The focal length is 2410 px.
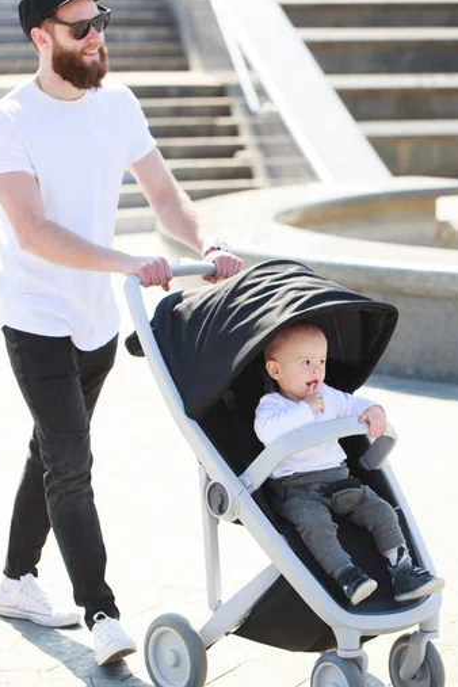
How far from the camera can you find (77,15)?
22.1 ft

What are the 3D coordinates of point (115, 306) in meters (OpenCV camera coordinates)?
(-0.35, -0.11, 7.37)

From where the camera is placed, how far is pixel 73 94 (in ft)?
22.5

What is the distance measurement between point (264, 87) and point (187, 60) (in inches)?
207

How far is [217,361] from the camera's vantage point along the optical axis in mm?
6180

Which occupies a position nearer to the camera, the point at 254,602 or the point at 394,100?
the point at 254,602

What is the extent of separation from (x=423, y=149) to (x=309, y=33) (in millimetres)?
2634

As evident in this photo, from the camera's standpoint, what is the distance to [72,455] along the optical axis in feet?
22.5

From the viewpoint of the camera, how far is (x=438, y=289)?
12.3 m

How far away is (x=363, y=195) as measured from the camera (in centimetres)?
1743

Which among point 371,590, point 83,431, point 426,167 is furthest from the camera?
point 426,167

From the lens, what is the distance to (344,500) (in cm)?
617

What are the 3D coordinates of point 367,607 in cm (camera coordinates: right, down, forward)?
(34, 66, 598)

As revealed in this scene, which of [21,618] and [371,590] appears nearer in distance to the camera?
[371,590]

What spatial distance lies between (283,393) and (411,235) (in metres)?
12.3

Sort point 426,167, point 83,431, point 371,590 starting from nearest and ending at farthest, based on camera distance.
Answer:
point 371,590, point 83,431, point 426,167

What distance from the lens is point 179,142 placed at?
2412cm

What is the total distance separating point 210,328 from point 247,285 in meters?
0.15

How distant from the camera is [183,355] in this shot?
647 cm

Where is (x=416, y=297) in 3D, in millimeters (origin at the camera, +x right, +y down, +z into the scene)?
(975, -239, 12540)

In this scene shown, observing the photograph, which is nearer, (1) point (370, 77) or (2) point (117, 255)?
(2) point (117, 255)

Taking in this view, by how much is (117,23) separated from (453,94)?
460cm

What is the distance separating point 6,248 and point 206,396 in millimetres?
1048
